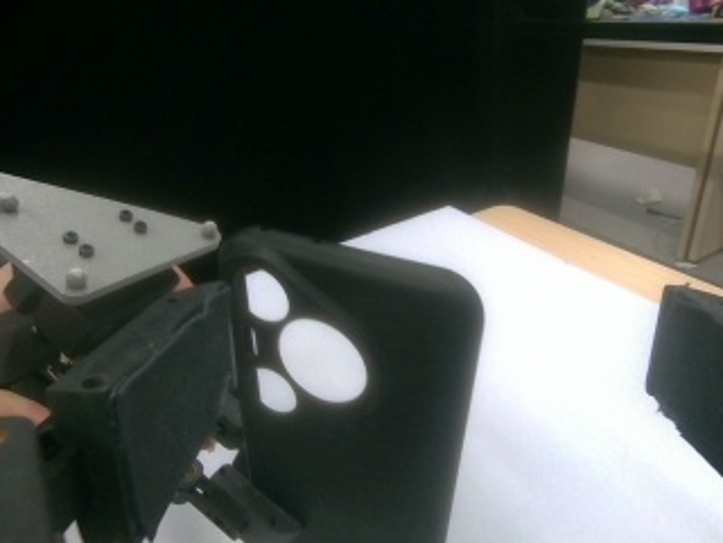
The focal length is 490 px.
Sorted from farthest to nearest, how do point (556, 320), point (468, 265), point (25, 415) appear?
1. point (468, 265)
2. point (556, 320)
3. point (25, 415)

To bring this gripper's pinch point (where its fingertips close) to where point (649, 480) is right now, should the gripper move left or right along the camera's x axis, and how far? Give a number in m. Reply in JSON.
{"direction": "right", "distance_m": 0.149}

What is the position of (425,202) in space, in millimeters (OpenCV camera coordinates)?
(208, -220, 1563)

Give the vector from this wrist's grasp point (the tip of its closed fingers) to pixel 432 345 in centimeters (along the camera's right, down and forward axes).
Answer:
(0.1, 1.1, 0.8)

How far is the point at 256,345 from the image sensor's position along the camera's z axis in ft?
0.495

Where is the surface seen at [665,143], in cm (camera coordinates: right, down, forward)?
(101.4, -42.7, 156.6)

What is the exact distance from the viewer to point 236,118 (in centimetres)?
102.6

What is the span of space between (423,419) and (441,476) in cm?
2.2

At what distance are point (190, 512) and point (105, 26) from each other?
2.615 ft

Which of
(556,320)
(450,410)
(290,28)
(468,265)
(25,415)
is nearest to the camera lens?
(450,410)

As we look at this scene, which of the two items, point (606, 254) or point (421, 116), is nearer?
point (606, 254)

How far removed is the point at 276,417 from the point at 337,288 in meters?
0.061

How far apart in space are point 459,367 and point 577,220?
2100mm

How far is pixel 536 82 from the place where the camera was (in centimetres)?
135.5

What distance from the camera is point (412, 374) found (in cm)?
12.6

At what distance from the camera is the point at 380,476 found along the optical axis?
15.1 cm

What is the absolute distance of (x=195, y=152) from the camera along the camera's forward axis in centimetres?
96.6

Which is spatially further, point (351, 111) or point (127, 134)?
point (351, 111)

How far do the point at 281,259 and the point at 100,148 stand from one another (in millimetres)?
827

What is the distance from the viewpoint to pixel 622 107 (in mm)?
1652

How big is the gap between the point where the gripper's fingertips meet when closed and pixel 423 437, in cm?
4.5

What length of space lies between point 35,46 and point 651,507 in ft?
2.988

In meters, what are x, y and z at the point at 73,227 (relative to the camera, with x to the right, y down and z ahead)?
(-0.096, -0.015, 0.170)

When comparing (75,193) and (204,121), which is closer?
(75,193)

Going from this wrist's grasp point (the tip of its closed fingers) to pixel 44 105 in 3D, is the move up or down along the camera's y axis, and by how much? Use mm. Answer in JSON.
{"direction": "up", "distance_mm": 252}

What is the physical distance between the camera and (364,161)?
1.336m

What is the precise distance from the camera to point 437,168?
155.8cm
